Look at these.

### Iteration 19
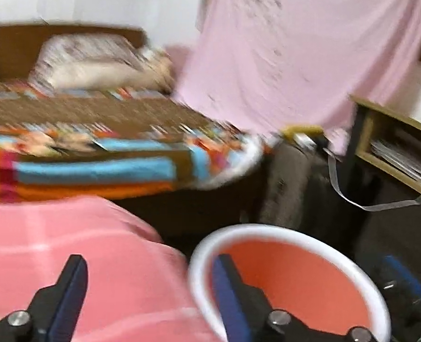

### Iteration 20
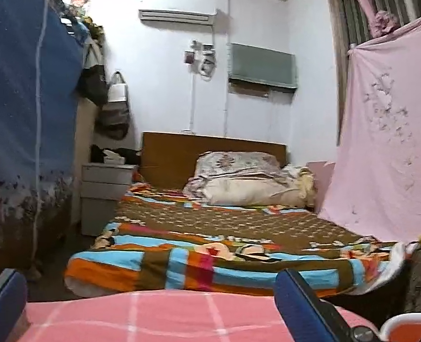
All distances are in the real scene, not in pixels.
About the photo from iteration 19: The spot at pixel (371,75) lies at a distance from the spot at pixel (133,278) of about 105.0cm.
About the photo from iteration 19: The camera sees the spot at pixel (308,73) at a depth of 115.8cm.
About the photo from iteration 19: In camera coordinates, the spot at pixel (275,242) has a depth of 42.1cm.
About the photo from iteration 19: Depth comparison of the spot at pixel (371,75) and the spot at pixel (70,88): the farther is the spot at pixel (70,88).
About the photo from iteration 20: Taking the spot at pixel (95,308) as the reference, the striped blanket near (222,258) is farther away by 43.0cm.
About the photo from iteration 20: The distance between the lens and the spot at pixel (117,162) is 220.4cm.
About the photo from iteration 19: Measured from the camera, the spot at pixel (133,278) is 21.2cm away.
